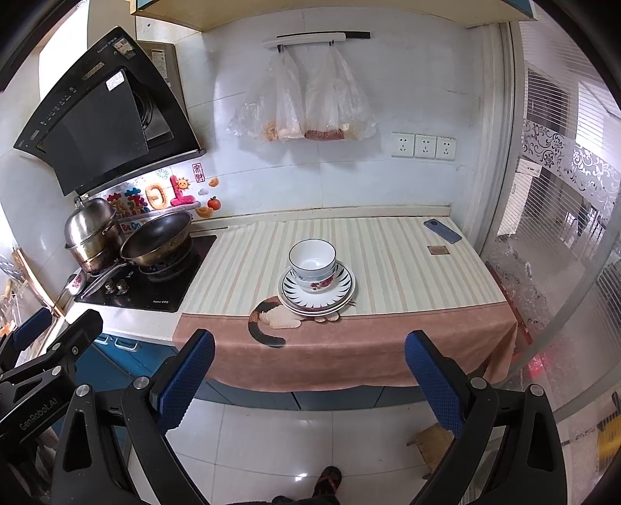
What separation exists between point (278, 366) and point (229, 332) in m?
0.144

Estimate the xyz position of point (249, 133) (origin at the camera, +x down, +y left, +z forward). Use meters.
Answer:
(-0.382, 0.175, 0.617)

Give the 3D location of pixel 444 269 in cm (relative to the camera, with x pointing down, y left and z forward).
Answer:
(2.0, -39.8, 61.4)

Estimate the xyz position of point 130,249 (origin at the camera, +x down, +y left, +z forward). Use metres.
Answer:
(-0.047, 0.629, 0.670)

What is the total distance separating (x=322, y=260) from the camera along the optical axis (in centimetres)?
56.9

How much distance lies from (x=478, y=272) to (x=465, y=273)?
0.049 meters

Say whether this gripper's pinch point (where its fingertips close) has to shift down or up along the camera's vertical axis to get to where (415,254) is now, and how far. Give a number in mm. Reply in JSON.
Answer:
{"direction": "up", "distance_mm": 60}

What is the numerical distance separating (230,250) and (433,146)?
0.797m

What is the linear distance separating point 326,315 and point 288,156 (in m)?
0.526

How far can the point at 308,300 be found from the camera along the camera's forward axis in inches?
21.90

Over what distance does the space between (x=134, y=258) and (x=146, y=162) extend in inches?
13.96

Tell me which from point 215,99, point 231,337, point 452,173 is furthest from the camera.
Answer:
point 452,173

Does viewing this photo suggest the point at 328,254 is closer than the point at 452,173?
Yes

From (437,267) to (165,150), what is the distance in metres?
0.944

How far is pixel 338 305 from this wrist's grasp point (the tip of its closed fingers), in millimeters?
401

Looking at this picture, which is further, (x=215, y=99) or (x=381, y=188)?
(x=381, y=188)

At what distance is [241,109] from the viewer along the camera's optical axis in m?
0.569

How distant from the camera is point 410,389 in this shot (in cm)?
75.4

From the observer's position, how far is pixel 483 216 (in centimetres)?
67.4

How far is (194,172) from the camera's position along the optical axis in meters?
0.770

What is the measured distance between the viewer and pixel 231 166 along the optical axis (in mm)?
762

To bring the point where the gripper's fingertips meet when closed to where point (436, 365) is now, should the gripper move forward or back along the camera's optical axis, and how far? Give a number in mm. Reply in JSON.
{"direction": "back", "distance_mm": 52}

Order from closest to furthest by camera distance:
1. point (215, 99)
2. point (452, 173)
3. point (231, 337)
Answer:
point (231, 337), point (215, 99), point (452, 173)

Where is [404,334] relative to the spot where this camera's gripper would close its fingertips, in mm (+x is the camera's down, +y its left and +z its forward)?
(123, -211, 352)

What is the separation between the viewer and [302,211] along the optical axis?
877mm

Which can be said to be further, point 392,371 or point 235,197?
point 235,197

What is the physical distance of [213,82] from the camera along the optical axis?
1.804 ft
